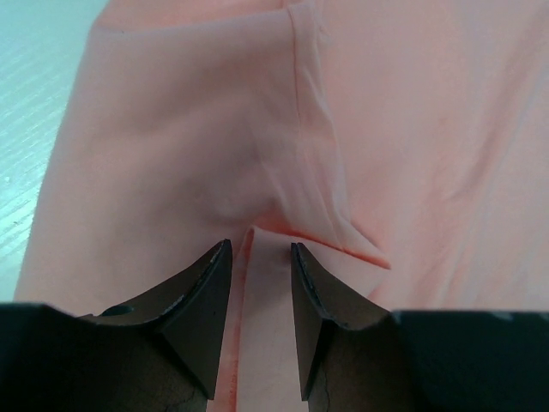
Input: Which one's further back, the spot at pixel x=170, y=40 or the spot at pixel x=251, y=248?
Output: the spot at pixel x=251, y=248
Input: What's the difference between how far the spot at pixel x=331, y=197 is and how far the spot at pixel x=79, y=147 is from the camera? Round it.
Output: 3 cm
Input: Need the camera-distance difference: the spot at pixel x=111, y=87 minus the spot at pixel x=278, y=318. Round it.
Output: -4 cm
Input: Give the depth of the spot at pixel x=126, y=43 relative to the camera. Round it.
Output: 13 cm
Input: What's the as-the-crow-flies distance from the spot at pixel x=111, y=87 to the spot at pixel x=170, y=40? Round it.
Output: 3 cm
